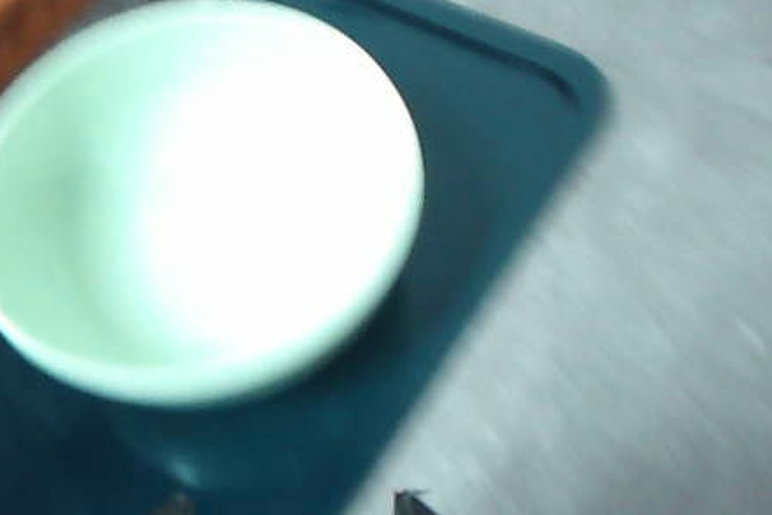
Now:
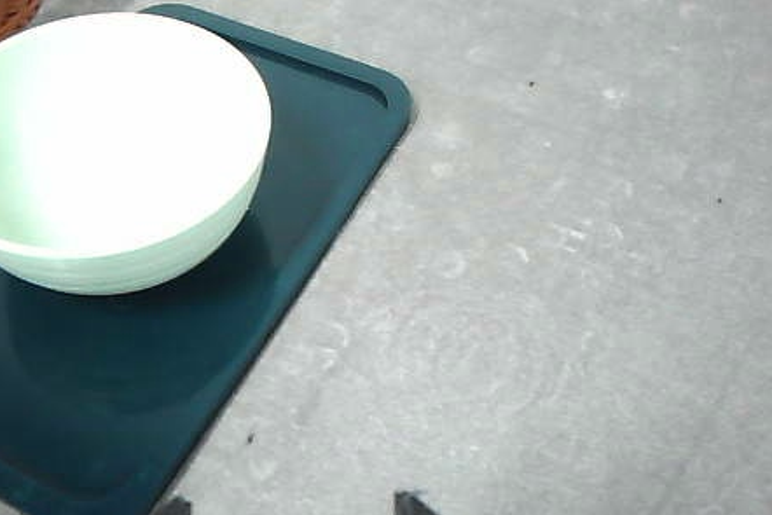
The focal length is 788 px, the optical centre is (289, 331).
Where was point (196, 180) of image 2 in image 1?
[314, 226]
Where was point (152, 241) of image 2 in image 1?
[251, 373]
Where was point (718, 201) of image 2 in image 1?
out of view
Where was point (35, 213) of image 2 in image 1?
[115, 266]
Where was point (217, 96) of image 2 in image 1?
[345, 123]
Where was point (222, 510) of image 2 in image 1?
out of view
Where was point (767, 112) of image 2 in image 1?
out of view
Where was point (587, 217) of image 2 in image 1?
out of view
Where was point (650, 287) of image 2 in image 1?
out of view
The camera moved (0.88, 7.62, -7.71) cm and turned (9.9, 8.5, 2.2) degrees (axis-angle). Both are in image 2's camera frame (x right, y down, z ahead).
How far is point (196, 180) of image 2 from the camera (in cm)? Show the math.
Match in image 1: (314, 226)
Lens distortion: small
Without the rotation = (314, 226) rotated by (-9.9, -8.5, -2.2) degrees = (195, 364)
Shift in y = 364 − 180 = 184 px
Pixels from centre = 364 − 331 = 33 px
Depth = (focal length × move down − pixels from centre × move ahead) ÷ shift = (788 × 7.62 − 33 × (-7.71)) ÷ 184 = (6004.56 − (-254.43)) ÷ 184 = 6258.99 ÷ 184 = 34.0 cm
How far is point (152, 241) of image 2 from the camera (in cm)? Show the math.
Match in image 1: (251, 373)
Lens distortion: small
Without the rotation = (251, 373) rotated by (-9.9, -8.5, -2.2) degrees = (134, 518)
Shift in y = 518 − 241 = 277 px
Pixels from centre = 518 − 331 = 187 px
Depth = (focal length × move down − pixels from centre × move ahead) ÷ shift = (788 × 7.62 − 187 × (-7.71)) ÷ 277 = (6004.56 − (-1441.77)) ÷ 277 = 7446.33 ÷ 277 = 26.9 cm
